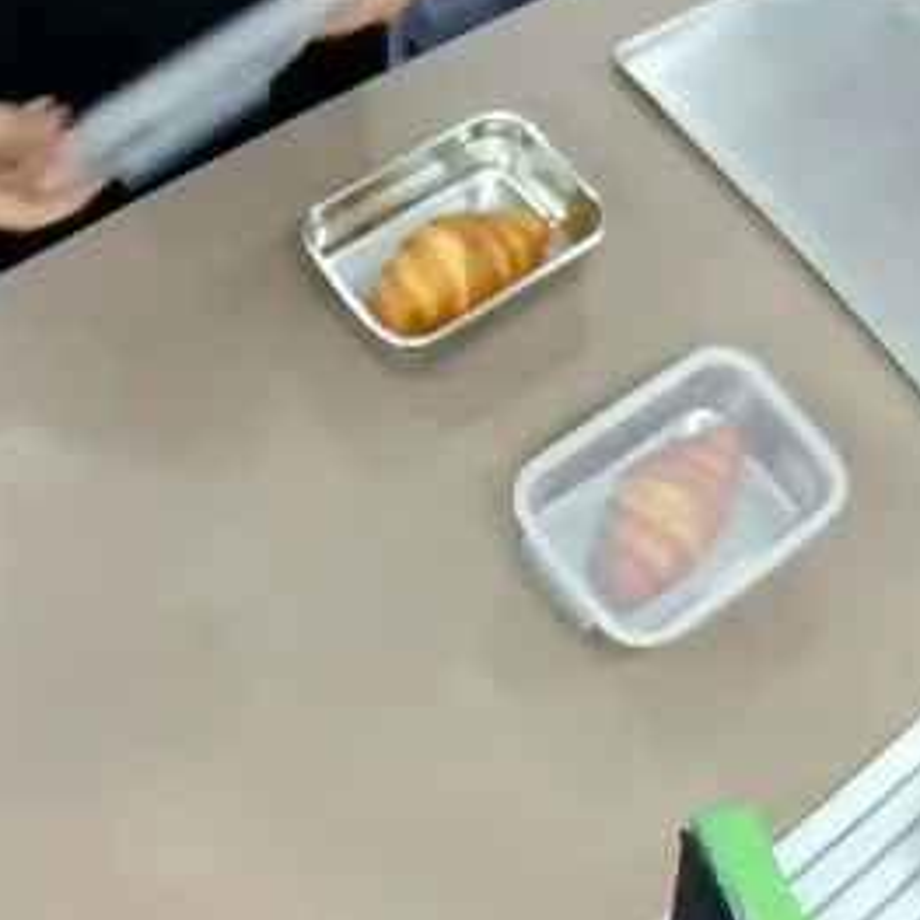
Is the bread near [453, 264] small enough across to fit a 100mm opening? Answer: yes
